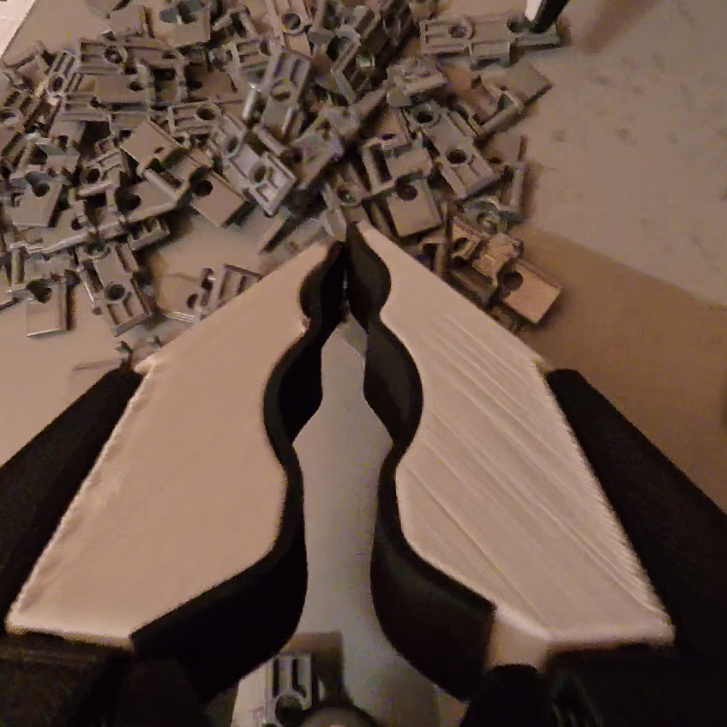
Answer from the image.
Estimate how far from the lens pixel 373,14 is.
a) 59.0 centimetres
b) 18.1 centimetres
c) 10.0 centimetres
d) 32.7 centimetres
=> b
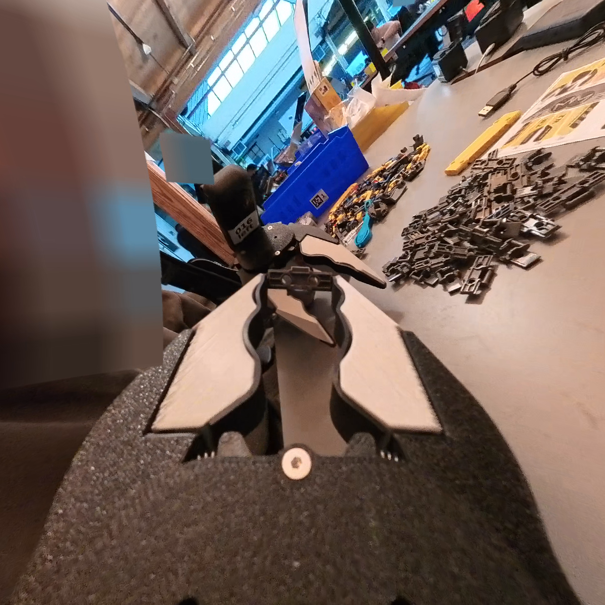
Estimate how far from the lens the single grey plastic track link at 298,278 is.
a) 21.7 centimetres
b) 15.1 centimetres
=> b
